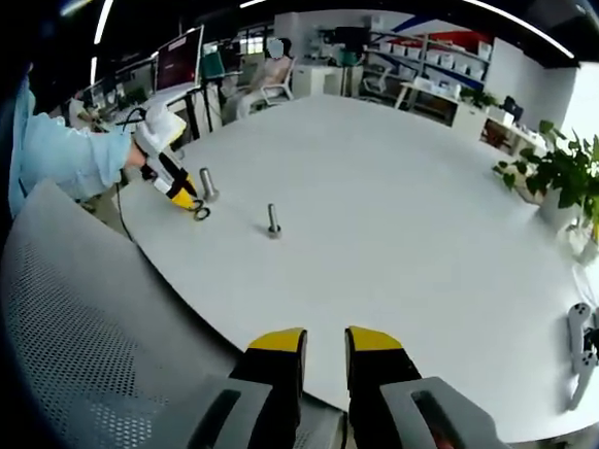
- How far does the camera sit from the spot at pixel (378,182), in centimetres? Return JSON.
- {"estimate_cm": 44}
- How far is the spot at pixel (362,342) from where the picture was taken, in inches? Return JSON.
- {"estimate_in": 3}
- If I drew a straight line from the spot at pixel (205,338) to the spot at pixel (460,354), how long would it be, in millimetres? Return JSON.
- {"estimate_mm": 322}
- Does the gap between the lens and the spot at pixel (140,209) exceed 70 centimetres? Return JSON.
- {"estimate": false}
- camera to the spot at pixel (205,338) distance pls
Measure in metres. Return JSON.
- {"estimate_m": 0.23}
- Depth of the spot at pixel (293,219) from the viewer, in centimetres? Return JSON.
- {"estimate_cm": 36}
